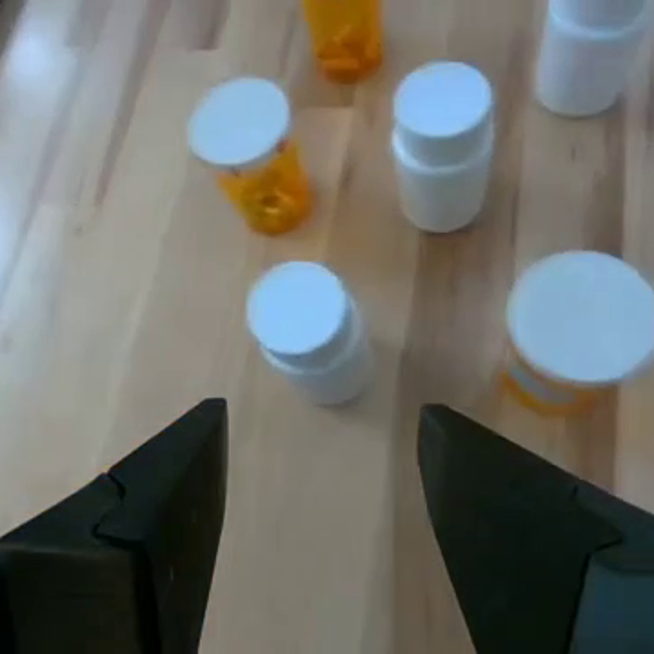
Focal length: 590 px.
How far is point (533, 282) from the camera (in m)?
0.20
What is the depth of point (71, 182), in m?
0.35
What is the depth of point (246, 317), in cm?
29.2
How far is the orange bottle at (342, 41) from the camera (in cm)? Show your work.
Actual size ≈ 3.5 cm
Opposite edges: (313, 41), (380, 41)
Size in the image = 380 − 313 = 67 px
Distance from the camera = focal length × actual size / size in the image = 590 × 3.5 / 67 = 30.8 cm
